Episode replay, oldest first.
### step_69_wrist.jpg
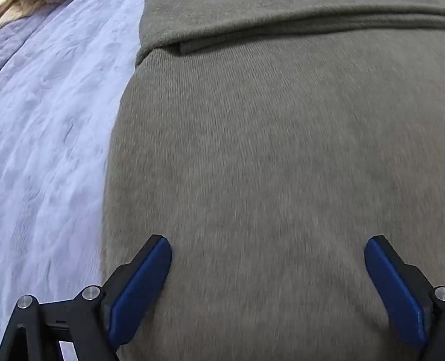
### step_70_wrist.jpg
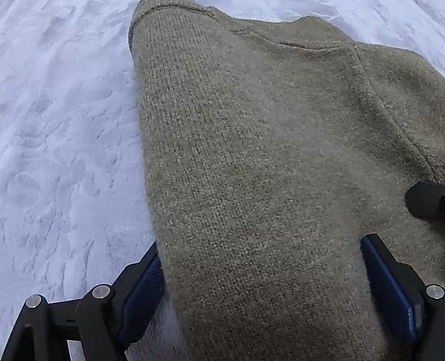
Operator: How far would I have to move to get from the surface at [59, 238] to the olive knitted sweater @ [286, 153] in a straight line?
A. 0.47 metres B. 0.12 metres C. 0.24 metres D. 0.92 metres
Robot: B
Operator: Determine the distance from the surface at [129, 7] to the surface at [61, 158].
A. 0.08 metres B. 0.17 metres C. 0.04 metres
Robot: B
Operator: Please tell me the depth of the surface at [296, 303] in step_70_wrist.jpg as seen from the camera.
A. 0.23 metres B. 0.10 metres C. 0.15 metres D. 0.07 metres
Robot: D
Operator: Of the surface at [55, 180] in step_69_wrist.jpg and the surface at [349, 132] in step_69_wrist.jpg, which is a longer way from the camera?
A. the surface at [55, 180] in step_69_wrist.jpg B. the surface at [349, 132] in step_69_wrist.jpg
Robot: A
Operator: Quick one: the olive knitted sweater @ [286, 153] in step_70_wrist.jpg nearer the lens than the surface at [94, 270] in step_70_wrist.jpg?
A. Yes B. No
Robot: A
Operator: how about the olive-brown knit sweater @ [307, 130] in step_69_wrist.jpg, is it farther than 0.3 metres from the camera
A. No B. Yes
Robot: A
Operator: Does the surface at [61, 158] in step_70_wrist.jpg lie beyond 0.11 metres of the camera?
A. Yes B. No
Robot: A
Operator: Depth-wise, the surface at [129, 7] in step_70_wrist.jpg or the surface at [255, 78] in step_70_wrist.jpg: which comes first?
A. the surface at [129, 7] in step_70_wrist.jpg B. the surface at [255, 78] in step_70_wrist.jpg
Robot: B
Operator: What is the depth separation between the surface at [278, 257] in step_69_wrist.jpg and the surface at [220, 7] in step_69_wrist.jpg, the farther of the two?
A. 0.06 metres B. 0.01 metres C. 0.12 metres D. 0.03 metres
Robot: C
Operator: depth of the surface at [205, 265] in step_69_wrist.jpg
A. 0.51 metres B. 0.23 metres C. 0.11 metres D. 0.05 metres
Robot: C
